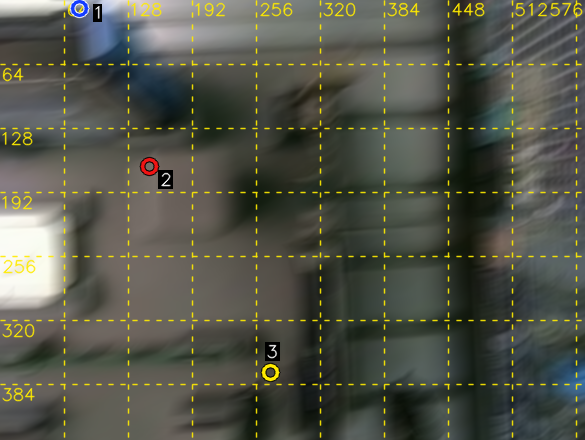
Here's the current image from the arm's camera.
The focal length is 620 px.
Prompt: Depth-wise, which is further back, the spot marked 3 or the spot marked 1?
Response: the spot marked 3

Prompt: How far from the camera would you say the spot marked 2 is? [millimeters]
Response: 203 millimeters

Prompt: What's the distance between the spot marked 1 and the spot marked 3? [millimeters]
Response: 222 millimeters

